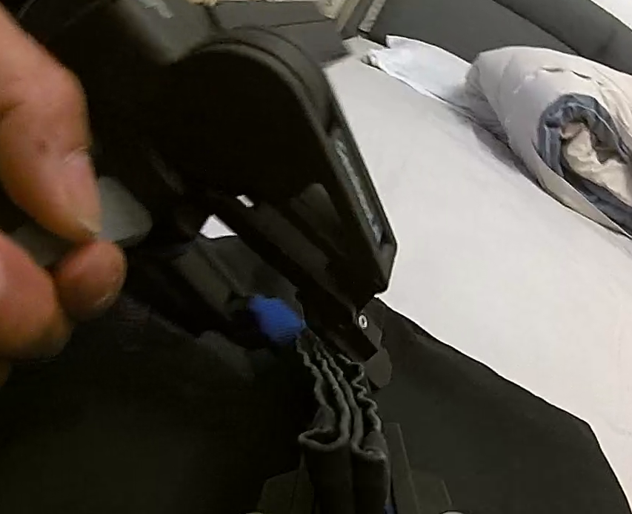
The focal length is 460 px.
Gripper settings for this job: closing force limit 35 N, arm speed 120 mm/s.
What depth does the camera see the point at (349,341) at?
7.9 in.
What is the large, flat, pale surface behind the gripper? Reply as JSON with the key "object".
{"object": "bed"}
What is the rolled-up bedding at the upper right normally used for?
Keeping warm while sleeping
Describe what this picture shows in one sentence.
A hand holds part of a black gripper device whose jaws are over a bunched-up dark cloth, with a light-coloured bed and rolled-up bedding in the background.
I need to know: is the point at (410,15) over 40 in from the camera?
yes
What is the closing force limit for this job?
35 N
